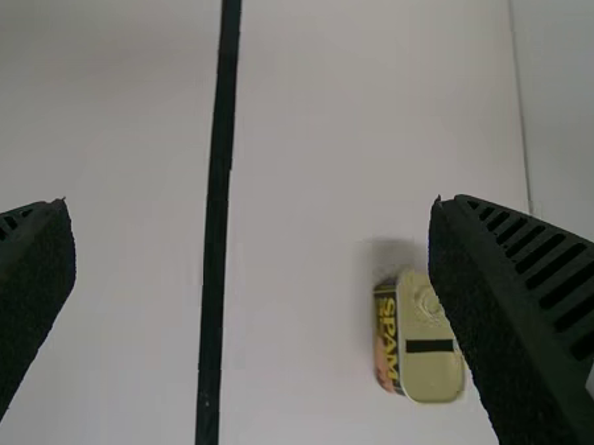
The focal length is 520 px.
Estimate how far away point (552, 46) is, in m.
0.513
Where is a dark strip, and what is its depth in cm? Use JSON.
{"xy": [206, 436], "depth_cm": 38.2}
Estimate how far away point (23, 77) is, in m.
0.412
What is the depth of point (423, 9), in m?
0.542
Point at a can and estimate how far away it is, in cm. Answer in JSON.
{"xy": [417, 354], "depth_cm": 39.6}
